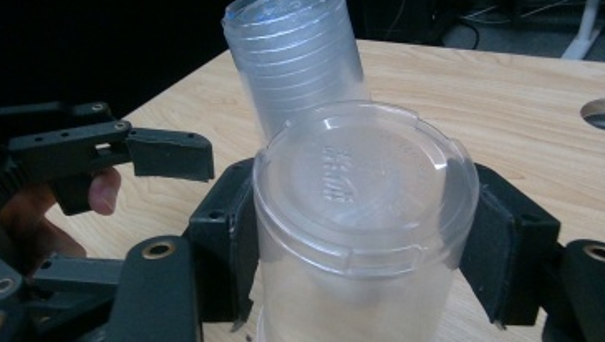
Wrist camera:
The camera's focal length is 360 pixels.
Q1. Depth estimate for the spot at pixel (72,15), please. Report lengths in inches. Return JSON.
A1. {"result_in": 33.9}

Q2. Need to know the nearer one: the spot at pixel (242,231) or the spot at pixel (310,42). Return JSON.
A2. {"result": "spot at pixel (242,231)"}

Q3. Nearer to camera: the spot at pixel (411,90), or the spot at pixel (343,337)? Return JSON.
A3. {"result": "spot at pixel (343,337)"}

Q4. How far off is the spot at pixel (93,223) from whoever took this picture? Report lengths in inches. Return JSON.
A4. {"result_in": 14.4}

Q5. I'd like to know the distance between the spot at pixel (411,90) and the spot at pixel (148,123). Report lengths in inches. Return JSON.
A5. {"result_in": 13.8}

Q6. Give me the depth of the spot at pixel (148,123). Report lengths in inches. Return JSON.
A6. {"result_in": 19.8}

Q7. Give me the direct distance from the spot at pixel (310,42) to the spot at pixel (72,15). Report lengths in inches. Return JSON.
A7. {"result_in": 37.9}

